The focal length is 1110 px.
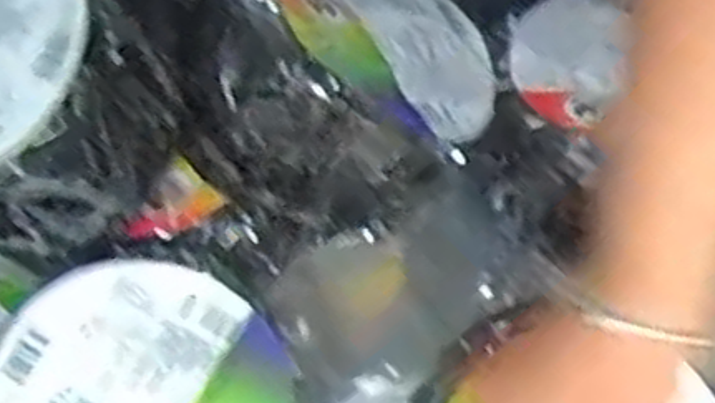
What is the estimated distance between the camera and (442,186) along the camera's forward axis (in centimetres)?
61.2

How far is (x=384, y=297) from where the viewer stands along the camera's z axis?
31.43 inches

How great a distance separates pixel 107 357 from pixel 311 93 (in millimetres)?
169

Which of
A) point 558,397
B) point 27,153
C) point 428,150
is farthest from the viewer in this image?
point 428,150

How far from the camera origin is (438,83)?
0.639m

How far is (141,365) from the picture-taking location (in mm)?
560

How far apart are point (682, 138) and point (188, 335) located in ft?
1.016

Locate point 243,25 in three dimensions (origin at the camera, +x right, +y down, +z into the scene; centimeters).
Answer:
(-6.1, -9.3, 58.5)

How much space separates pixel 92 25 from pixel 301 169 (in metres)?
0.131

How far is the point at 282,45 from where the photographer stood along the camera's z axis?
0.577 metres

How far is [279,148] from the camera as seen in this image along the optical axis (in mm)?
577

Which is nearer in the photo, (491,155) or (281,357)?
(281,357)

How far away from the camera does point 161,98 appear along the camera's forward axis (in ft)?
1.857

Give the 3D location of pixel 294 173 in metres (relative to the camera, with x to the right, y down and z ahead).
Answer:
(-0.033, -0.015, 0.587)

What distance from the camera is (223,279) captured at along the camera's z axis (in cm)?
57.7

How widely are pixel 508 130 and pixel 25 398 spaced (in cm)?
30.9

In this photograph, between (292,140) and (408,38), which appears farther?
(408,38)

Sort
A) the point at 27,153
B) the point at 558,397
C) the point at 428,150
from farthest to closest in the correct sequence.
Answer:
the point at 428,150 → the point at 27,153 → the point at 558,397

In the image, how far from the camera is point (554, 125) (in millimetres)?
668

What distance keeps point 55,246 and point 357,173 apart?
16.1 centimetres

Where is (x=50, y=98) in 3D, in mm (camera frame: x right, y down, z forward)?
(-146, -49, 522)

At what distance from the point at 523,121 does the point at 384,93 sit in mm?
113
